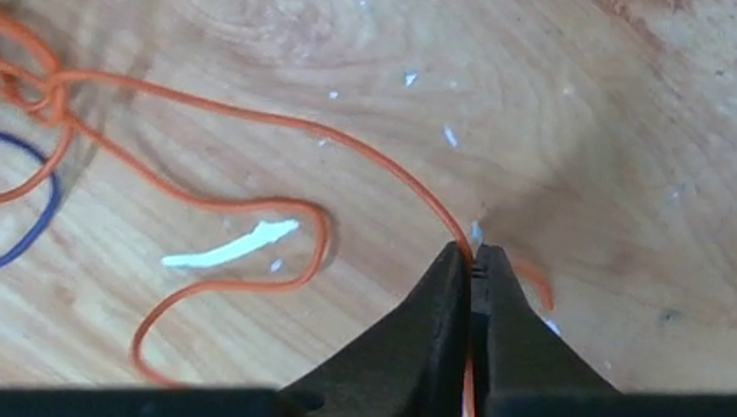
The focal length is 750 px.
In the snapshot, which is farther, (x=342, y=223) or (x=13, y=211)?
(x=13, y=211)

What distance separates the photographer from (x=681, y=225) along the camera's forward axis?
0.470 feet

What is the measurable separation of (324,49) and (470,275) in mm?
55

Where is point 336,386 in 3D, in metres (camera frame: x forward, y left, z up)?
(0.083, 0.003, -0.019)

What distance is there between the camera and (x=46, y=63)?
168 millimetres

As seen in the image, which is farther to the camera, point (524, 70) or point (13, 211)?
point (13, 211)

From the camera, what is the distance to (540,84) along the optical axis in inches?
5.56

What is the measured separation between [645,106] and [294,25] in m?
0.070

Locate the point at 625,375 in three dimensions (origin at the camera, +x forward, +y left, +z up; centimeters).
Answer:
(15.9, -5.6, -3.7)

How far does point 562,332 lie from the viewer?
15.9cm

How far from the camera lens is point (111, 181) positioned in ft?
0.576

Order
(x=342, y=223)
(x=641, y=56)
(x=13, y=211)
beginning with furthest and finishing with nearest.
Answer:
1. (x=13, y=211)
2. (x=342, y=223)
3. (x=641, y=56)

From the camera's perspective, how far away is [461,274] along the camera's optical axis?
12.5 cm

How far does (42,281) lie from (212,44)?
7.4 cm

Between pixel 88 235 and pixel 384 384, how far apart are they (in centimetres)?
12.0

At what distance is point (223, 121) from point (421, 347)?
0.280 feet

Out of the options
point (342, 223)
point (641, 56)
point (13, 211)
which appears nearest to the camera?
point (641, 56)

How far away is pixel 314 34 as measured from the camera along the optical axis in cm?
15.0

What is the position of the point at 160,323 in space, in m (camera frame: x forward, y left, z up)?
(0.187, 0.047, -0.026)

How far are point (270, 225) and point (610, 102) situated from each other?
0.252 feet

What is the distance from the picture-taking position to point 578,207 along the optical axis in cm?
14.8

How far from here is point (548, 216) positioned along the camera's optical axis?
0.150m

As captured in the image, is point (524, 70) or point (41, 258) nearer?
point (524, 70)
